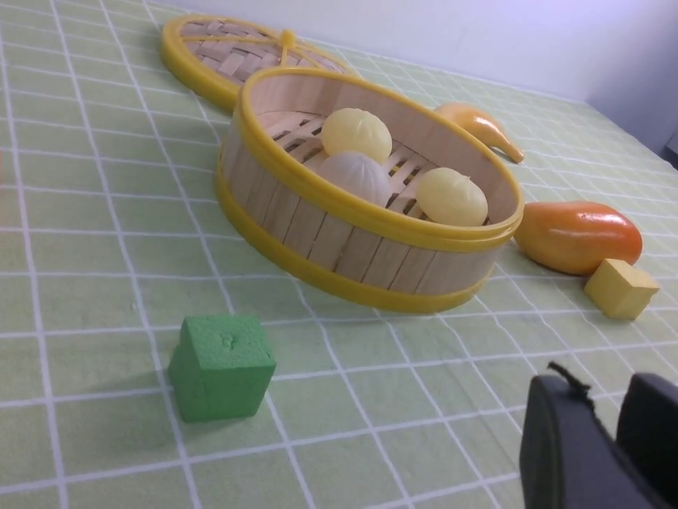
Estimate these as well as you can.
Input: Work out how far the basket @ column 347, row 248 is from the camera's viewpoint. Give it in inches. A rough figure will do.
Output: 15 in
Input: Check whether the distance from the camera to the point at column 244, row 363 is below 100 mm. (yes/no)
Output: no
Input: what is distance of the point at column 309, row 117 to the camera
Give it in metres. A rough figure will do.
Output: 0.54 m
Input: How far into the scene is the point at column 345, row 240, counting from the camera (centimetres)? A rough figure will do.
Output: 38 cm
